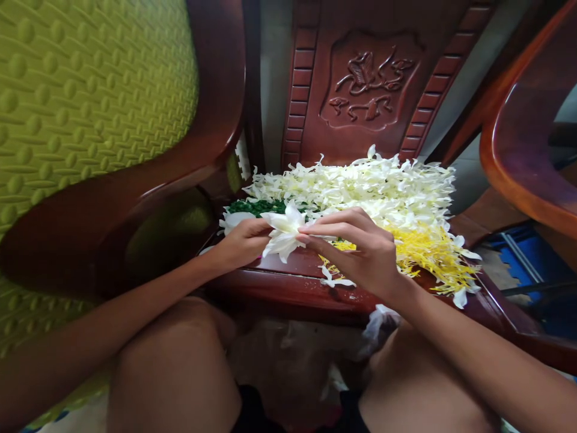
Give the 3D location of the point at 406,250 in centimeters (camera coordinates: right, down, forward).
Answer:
(24.6, 9.3, 39.0)

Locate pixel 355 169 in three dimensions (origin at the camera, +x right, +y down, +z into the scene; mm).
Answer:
(189, -172, 526)

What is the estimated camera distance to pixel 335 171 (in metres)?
0.541

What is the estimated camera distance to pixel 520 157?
1.286 feet

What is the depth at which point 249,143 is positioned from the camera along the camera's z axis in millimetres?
617

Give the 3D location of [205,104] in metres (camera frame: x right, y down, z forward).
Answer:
(-0.206, -0.371, 0.474)

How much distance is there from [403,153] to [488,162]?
0.187 m

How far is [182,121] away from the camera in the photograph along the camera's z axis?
0.462 meters

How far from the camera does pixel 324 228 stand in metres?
0.177

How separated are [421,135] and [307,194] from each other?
37.4 centimetres

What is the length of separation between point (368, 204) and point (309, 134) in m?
0.318

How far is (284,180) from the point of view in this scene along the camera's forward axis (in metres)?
0.564

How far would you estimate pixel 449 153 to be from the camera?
553 mm

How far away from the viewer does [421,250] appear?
0.387 meters

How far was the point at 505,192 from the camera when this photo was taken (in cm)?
36.9
